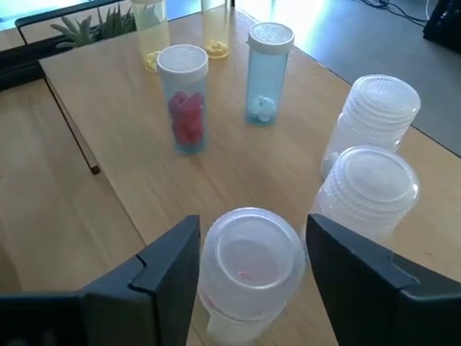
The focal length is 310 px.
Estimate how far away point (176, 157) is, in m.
0.196
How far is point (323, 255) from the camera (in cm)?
9.2
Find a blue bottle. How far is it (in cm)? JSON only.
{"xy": [271, 35], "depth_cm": 17.2}
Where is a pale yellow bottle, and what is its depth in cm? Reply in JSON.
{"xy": [157, 38], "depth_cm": 23.2}
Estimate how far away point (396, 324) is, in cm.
6.0
